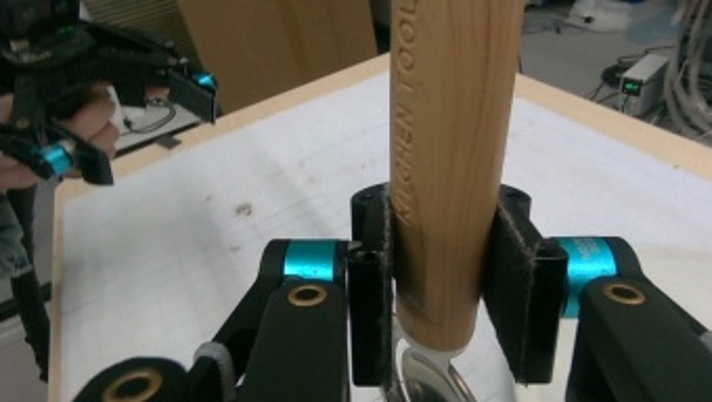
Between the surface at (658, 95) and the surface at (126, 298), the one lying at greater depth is the surface at (658, 95).
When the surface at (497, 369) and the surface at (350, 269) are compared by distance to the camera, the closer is the surface at (350, 269).
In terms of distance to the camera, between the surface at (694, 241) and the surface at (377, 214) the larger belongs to the surface at (694, 241).
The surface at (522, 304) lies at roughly 8 centimetres from the camera.
